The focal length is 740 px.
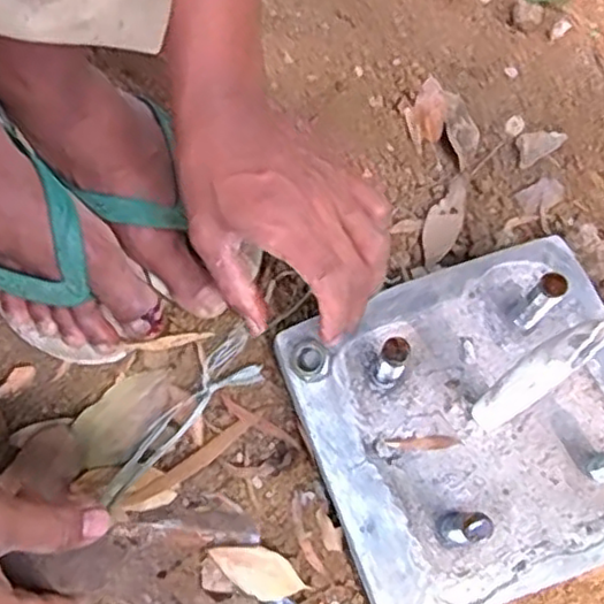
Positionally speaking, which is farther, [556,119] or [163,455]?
[556,119]

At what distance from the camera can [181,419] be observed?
19.79 inches

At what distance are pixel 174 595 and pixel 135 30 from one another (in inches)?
10.41

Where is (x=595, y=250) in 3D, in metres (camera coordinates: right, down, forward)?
(0.216, -0.038, 0.538)

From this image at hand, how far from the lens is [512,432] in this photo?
17.49 inches

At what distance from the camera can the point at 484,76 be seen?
606 mm

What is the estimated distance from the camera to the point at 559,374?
0.999 feet

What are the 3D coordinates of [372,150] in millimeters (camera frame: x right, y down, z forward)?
(54, -115, 564)

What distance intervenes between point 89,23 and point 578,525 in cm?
36.9

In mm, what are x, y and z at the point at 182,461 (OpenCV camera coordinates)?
(-80, 107, 496)

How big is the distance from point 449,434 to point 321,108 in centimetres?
27.1

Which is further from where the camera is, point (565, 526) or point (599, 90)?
point (599, 90)

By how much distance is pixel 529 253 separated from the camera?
48.1 centimetres

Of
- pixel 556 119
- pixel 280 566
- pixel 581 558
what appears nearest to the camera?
pixel 581 558

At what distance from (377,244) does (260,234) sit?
0.07 m

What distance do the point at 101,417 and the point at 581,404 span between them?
1.023 ft

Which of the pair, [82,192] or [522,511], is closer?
[522,511]

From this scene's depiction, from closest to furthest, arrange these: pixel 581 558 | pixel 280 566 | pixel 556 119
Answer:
pixel 581 558 < pixel 280 566 < pixel 556 119

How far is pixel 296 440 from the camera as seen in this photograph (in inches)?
19.38

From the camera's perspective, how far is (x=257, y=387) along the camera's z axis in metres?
0.50

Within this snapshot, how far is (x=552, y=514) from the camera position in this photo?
1.410 ft

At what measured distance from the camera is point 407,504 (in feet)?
1.42

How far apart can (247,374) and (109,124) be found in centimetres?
18.6
